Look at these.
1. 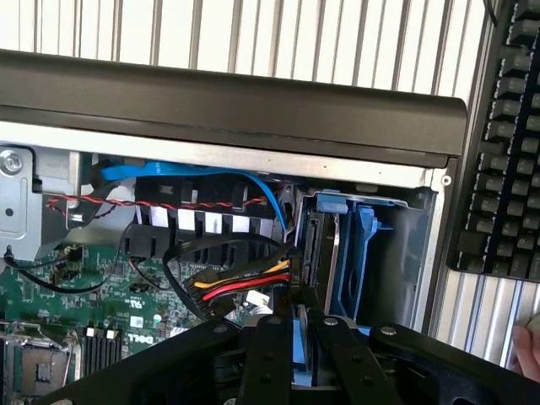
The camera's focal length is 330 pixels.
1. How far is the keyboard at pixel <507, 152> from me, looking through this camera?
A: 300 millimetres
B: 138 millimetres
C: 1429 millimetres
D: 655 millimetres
A
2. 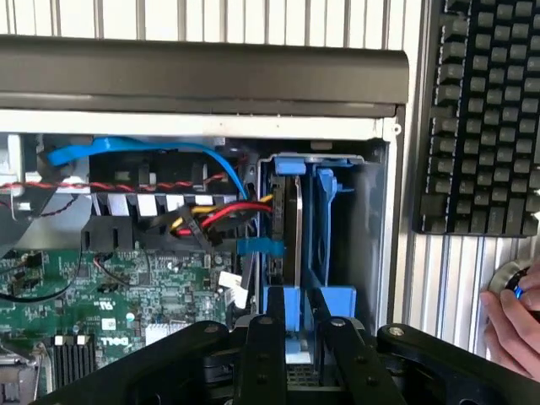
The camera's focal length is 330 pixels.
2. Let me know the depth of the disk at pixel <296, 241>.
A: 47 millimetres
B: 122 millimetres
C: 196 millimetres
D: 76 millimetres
C
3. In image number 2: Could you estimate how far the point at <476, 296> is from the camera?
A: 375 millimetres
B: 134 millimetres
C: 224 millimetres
A
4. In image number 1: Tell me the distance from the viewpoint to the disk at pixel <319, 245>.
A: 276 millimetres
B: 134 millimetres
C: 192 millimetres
C
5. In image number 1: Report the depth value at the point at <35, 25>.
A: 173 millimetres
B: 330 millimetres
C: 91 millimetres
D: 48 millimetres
B
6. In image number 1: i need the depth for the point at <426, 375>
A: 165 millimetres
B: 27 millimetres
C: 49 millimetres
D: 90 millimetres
D
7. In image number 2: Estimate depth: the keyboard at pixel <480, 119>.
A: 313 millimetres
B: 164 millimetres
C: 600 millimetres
A
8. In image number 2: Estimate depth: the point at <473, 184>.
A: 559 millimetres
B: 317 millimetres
B
